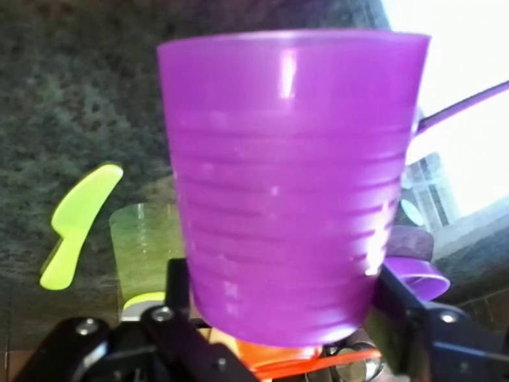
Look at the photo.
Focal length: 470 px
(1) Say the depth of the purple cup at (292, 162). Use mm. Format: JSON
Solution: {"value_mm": 110}
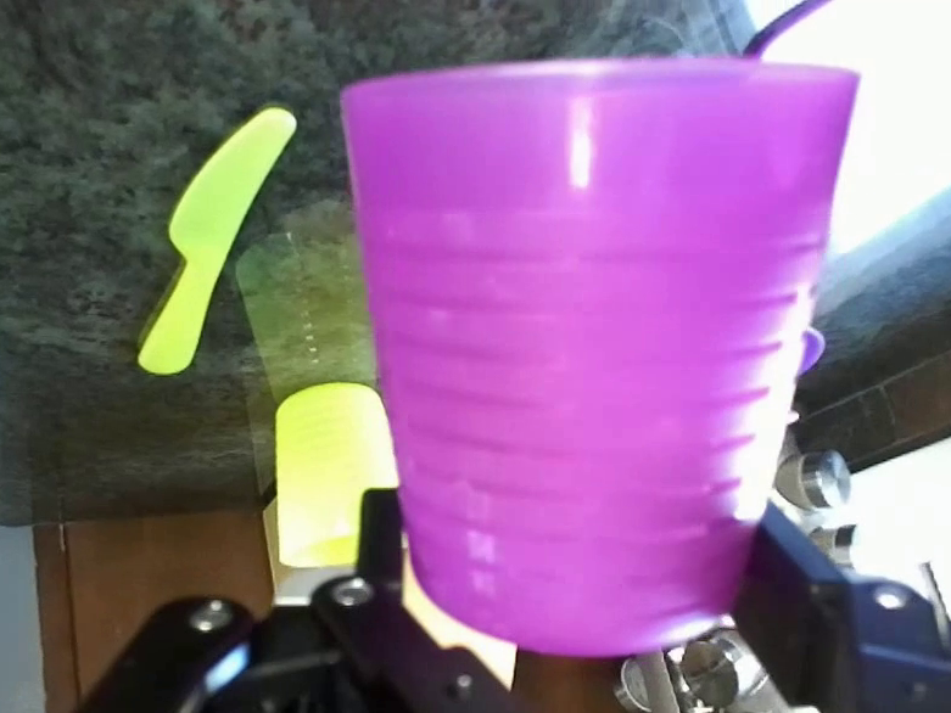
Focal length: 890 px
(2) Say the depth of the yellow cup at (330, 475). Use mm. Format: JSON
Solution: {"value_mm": 447}
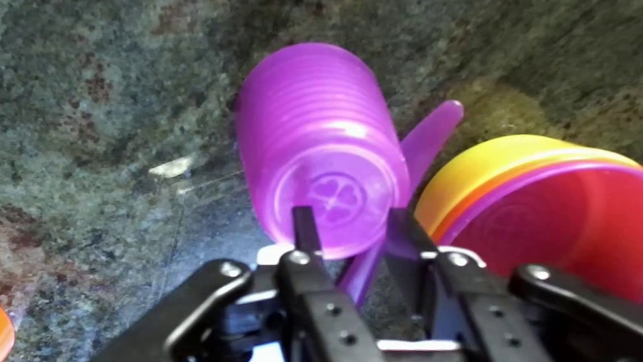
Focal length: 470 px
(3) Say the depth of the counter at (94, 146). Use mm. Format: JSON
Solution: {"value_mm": 247}
